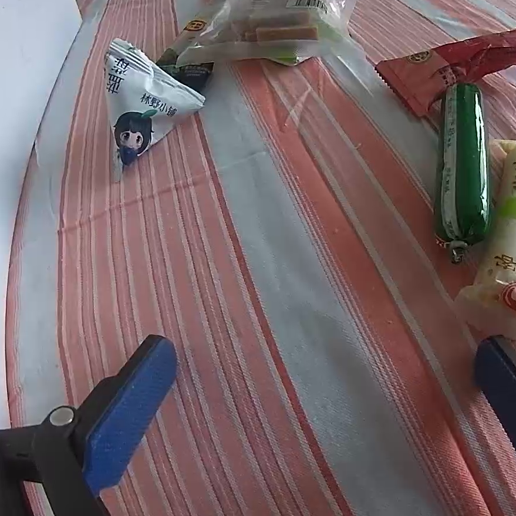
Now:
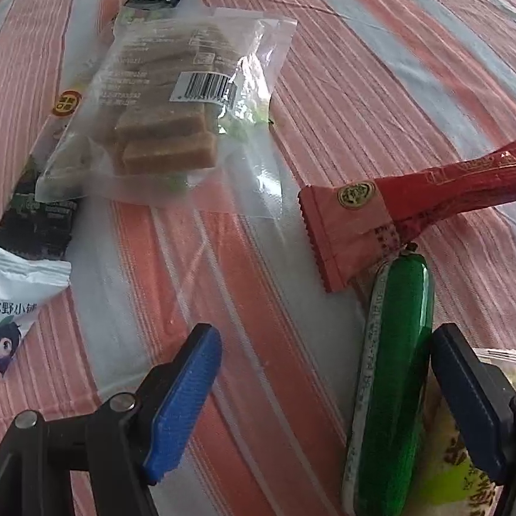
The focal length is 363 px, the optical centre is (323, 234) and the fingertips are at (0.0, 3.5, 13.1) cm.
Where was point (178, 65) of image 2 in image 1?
out of view
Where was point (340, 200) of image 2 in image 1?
[409, 60]
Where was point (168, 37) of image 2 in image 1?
out of view
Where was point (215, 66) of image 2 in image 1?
out of view
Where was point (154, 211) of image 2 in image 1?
[269, 76]
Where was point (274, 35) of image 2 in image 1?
out of view
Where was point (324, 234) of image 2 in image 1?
[401, 83]
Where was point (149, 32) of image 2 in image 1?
out of view
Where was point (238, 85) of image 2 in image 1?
[328, 7]
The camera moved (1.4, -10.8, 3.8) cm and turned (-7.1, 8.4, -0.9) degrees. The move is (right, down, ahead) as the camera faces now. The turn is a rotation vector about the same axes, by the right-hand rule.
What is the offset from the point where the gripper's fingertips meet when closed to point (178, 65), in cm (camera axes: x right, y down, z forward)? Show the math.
Match in image 1: out of view, so can't triangulate
Estimated depth ≈ 13.7 cm
Right of the camera ≈ -6.3 cm
Down from the camera ≈ -7.4 cm
Offset = (right, down, depth) - fingertips = (-6.3, -7.4, 13.7) - (0.0, 3.5, 13.1) = (-6.3, -10.9, 0.6) cm
Is that point where the fingertips would close? no
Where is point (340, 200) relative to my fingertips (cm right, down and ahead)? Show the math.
Match in image 1: (409, 60)
Lens distortion: too large to triangulate
Estimated depth ≈ 13.6 cm
Right of the camera = (x - centre x) · depth / focal length = (340 - 323) · 13.6 / 363 = 0.6 cm
Down from the camera = (y - centre y) · depth / focal length = (200 - 234) · 13.6 / 363 = -1.3 cm
Offset = (right, down, depth) - fingertips = (0.6, -1.3, 13.6) - (0.0, 3.5, 13.1) = (0.6, -4.8, 0.5) cm
Is that point where the fingertips would close? no
